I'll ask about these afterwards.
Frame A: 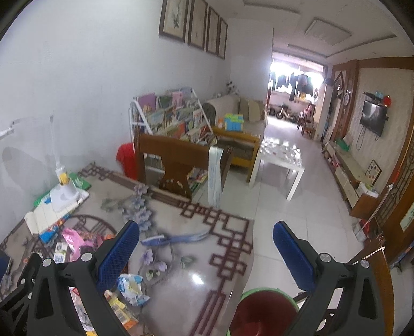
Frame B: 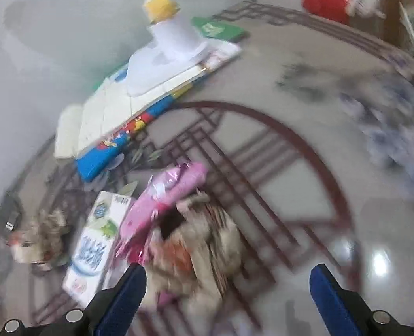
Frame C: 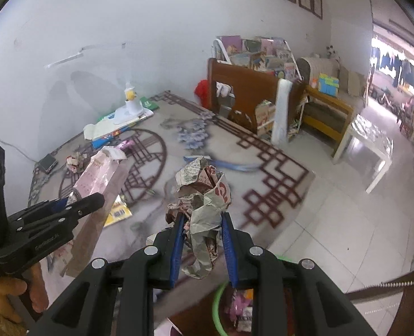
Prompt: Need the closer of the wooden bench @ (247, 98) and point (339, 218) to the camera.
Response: The nearer one is the wooden bench @ (247, 98).

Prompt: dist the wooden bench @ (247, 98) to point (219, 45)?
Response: My estimate is 0.62 m.

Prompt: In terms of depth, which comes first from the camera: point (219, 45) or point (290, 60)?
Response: Point (219, 45), I think.

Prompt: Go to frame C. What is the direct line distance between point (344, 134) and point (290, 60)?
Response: About 0.84 m apart.

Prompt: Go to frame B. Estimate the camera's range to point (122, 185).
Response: Estimated at 0.29 m.

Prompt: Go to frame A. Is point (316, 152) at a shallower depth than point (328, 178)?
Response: No

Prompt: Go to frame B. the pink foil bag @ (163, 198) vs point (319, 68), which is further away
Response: Probably point (319, 68).

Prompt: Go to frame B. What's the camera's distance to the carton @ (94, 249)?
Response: That's 0.20 m.

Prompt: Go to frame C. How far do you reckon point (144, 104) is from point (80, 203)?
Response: Roughly 0.77 m in a straight line.

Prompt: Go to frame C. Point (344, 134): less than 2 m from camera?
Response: Yes

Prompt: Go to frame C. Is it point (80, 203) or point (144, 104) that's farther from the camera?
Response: The farther one is point (144, 104).

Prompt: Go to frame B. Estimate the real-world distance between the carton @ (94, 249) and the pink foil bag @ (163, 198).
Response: About 0.08 m apart.

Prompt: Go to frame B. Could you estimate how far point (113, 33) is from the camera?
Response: Roughly 0.46 m.

